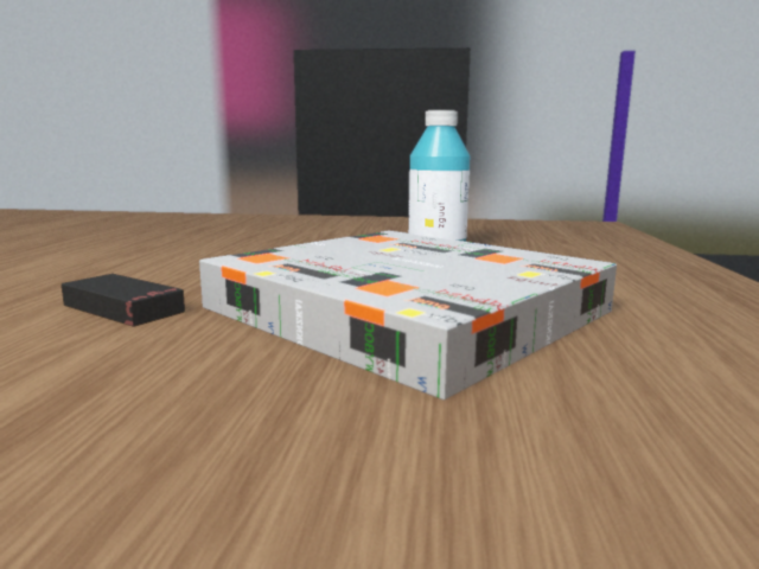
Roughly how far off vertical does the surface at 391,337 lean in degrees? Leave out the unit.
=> 0
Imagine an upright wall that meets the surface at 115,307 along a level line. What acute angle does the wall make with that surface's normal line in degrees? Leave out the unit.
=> 90
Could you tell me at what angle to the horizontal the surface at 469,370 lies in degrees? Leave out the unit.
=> 90
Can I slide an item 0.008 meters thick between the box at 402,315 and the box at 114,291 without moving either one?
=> Yes.
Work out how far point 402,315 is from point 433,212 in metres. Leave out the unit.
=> 0.301
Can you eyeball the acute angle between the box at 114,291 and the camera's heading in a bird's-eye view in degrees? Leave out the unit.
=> 57
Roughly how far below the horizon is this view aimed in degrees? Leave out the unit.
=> 14
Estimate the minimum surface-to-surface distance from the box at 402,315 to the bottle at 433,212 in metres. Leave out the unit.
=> 0.066
